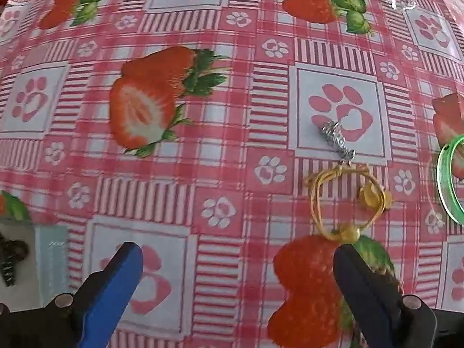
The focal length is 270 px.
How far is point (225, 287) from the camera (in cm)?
14.8
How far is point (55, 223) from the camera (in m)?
0.154
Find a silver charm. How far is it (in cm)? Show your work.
Position in the image: (331, 131)
Opposite edges: (326, 122), (349, 162)
Span in the image = sqrt((349 - 326)**2 + (162 - 122)**2) = 46 px
Actual span ~ 3.0 cm
Depth = focal length * actual span / span in the image = 270 * 3.0 / 46 = 17.6 cm
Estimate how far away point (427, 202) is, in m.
0.159
